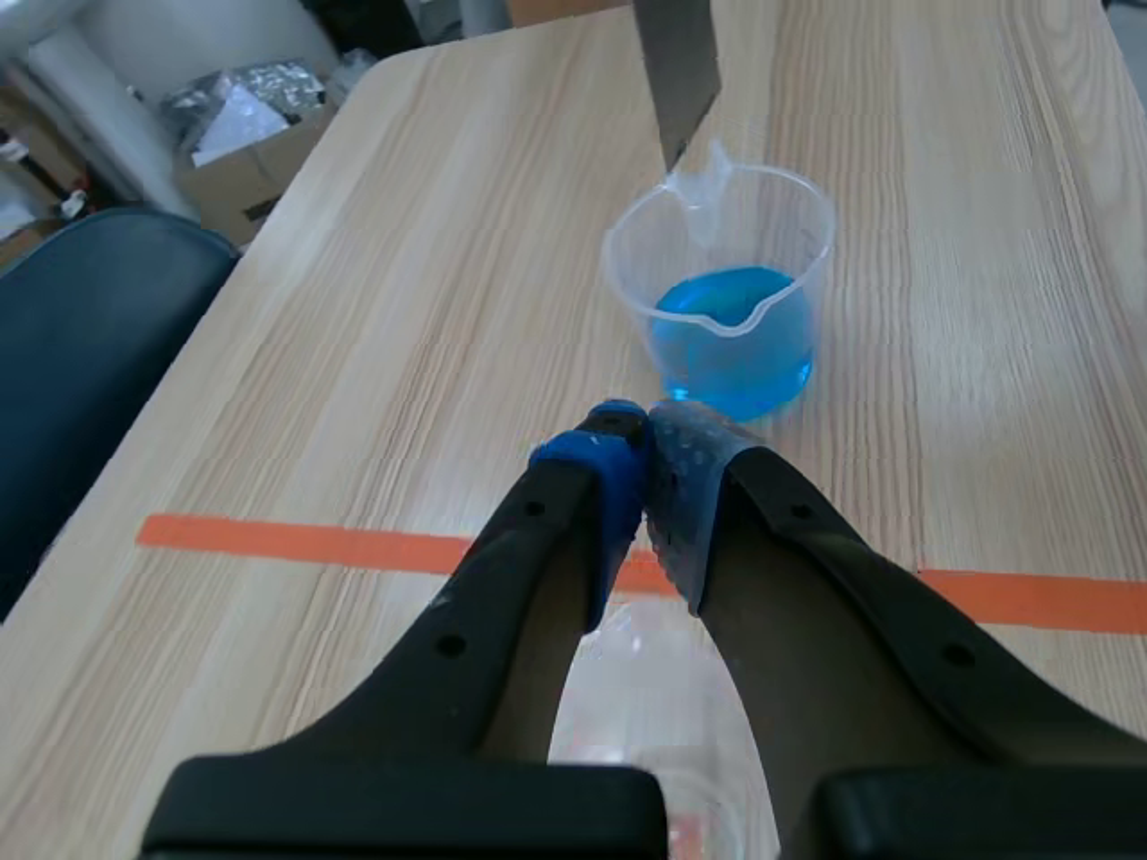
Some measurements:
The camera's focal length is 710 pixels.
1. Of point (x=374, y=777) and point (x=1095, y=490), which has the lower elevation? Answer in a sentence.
It's point (x=1095, y=490).
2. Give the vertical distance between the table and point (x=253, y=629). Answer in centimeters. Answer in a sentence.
Its height is 0.0 centimetres.
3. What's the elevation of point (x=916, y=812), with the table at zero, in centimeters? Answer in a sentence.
Its height is 22.3 centimetres.
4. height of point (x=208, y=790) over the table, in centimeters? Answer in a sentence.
It's 23.5 centimetres up.
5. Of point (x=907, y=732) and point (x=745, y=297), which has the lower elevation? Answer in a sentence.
It's point (x=745, y=297).
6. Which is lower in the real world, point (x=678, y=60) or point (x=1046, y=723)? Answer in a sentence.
Point (x=678, y=60) is lower.
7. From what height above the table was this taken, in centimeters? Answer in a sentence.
It's 27.6 centimetres up.
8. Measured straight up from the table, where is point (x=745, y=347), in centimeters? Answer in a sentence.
It's 6.5 centimetres up.
